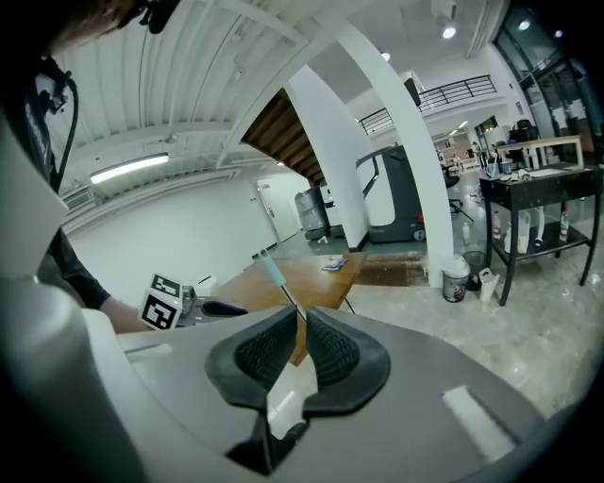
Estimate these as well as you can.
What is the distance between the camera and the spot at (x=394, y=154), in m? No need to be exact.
About 1.2 metres.

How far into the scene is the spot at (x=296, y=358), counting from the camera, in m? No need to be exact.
About 0.3 metres.

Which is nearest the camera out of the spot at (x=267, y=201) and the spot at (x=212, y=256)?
The spot at (x=212, y=256).

